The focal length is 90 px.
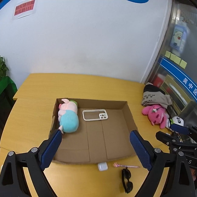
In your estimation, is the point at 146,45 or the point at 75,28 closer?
the point at 75,28

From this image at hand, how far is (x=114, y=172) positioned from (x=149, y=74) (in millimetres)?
1091

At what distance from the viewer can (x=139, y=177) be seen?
1.015 ft

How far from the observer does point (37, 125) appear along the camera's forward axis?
40.7 centimetres

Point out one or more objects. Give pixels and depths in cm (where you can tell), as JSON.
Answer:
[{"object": "pink pen", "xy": [126, 166], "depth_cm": 35.2}, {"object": "open cardboard box", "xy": [125, 106], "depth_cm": 60.3}, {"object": "white earbud case", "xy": [102, 166], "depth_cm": 32.9}, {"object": "white clear phone case", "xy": [94, 114]}]

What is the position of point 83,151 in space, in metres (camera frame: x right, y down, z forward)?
(-0.068, 0.243, 0.378)

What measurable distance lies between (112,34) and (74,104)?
677 mm

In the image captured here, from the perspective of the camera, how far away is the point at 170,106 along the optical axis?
76.0cm

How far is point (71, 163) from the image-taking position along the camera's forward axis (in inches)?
12.56

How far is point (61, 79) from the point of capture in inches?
30.20

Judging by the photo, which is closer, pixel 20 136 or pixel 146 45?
pixel 20 136

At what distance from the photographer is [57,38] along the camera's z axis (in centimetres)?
61.6

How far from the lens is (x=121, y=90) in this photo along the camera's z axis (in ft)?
2.747

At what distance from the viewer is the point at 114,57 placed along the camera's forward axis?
32.94 inches

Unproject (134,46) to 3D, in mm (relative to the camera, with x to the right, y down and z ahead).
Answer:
(364, -520, 773)

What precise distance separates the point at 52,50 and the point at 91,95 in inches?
21.49

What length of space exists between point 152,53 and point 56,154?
3.978 ft

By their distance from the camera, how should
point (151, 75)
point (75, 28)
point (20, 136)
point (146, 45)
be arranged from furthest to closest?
1. point (151, 75)
2. point (146, 45)
3. point (75, 28)
4. point (20, 136)
